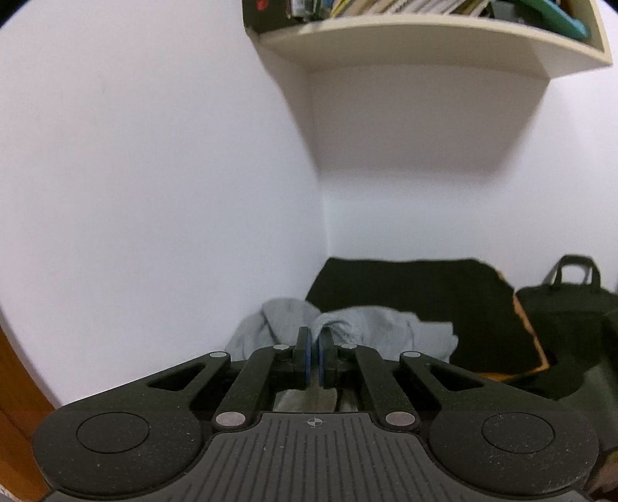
Point (112, 330) — depth?
162 mm
Which is further off, point (158, 99) or point (304, 260)?
point (304, 260)
How far back from the lens is point (133, 296)?
186 mm
Is point (221, 250) nearer than 500 mm to the camera or not? Answer yes or no.
yes
Next, the distance between point (112, 330) and point (221, 250).
154 mm
